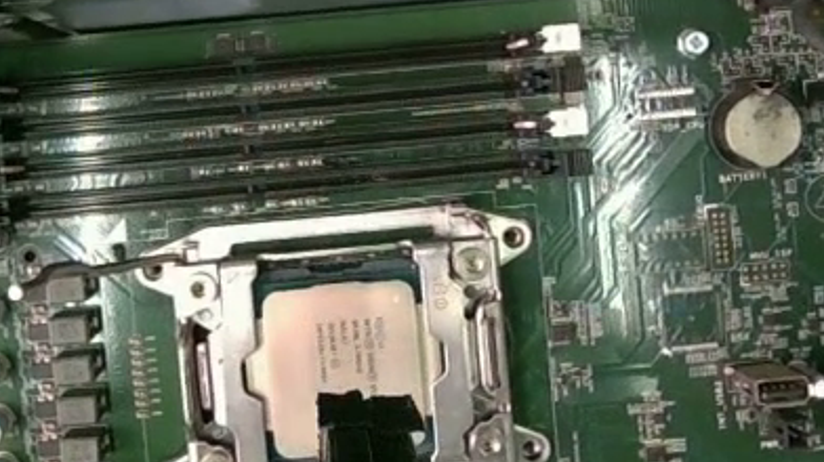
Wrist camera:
The width across the coin battery works out to 23mm.
The distance from the camera to the coin battery is 213mm.
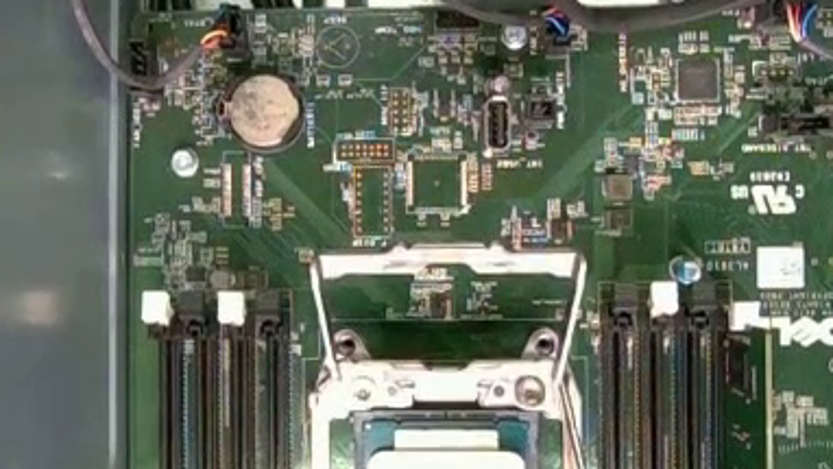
The distance from the camera to the coin battery is 241mm.
